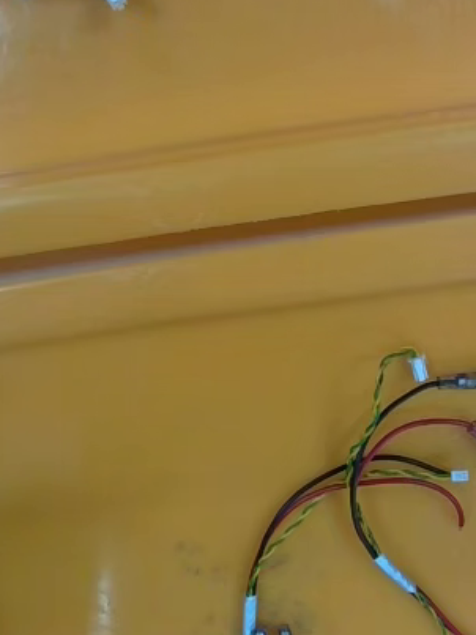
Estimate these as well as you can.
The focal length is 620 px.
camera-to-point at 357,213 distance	14.0 centimeters
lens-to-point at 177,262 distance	14.1 centimeters
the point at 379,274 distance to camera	14.1 centimeters
